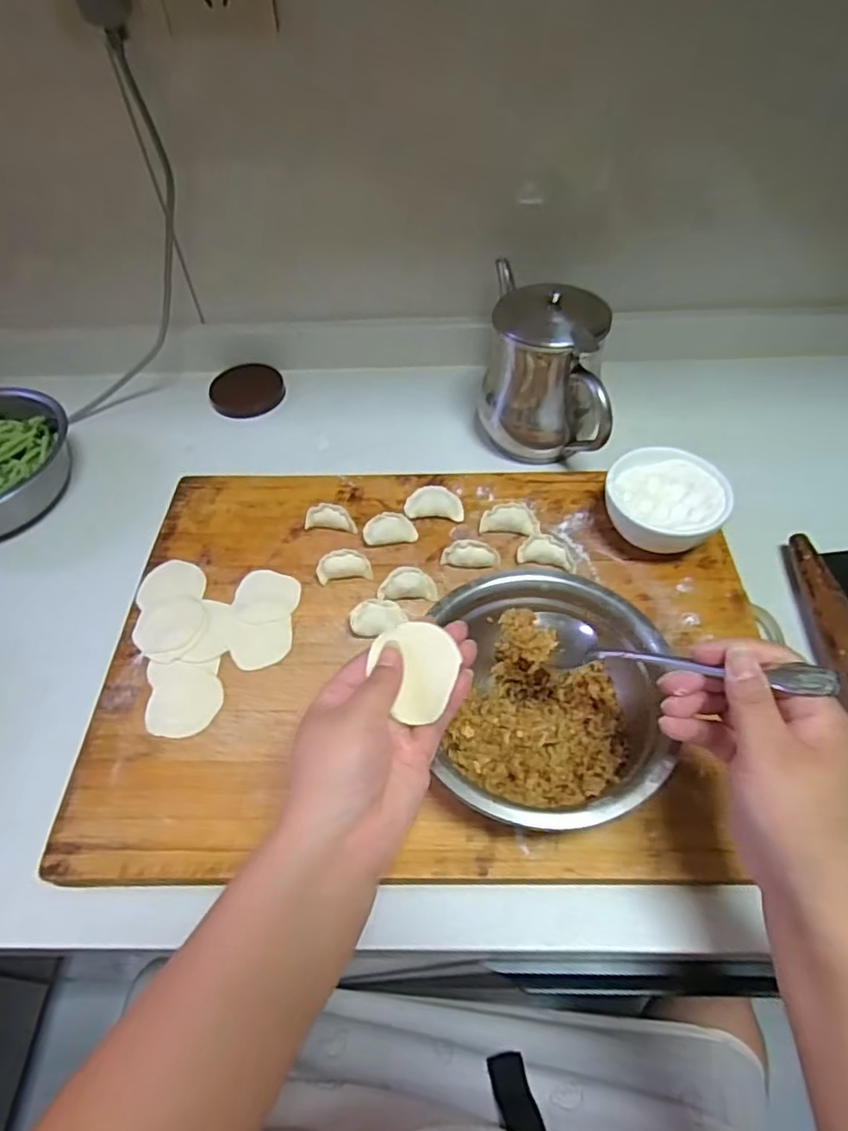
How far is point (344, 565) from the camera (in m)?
0.52
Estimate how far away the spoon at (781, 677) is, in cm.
34.7
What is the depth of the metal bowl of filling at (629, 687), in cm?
42.2
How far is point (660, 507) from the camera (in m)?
0.50
